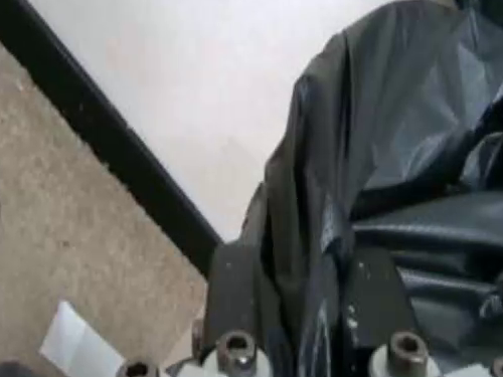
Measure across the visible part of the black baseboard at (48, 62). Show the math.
True size ≈ 4.7 cm
Endpoints: (32, 76), (65, 48)
Size in pixels = √((65 − 32)² + (76 − 48)²) = 43 px
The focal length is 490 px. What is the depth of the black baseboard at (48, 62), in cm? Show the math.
Depth = focal length × true size / size in pixels = 490 × 4.7 / 43 = 53.6 cm
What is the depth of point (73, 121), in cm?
57.9
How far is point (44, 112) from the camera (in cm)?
55.6
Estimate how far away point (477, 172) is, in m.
0.148
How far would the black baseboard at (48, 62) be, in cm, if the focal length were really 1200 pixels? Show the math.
Depth = focal length × true size / size in pixels = 1200 × 4.7 / 43 = 131.2 cm
